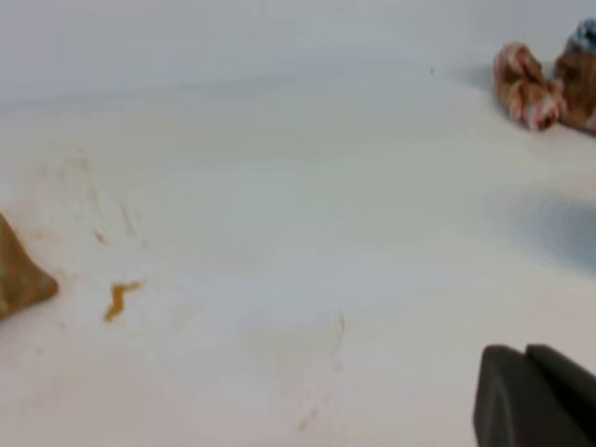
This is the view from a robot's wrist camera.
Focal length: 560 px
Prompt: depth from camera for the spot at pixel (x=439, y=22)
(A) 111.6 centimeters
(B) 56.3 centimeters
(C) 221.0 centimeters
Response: B

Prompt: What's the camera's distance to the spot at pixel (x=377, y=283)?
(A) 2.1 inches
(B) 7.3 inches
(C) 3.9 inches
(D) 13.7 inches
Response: D

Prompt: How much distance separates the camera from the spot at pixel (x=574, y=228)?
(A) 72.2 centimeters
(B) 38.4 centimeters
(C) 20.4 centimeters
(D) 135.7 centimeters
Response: B

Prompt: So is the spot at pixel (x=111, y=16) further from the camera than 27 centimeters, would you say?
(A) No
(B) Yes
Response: B

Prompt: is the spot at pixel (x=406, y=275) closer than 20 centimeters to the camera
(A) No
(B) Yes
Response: A

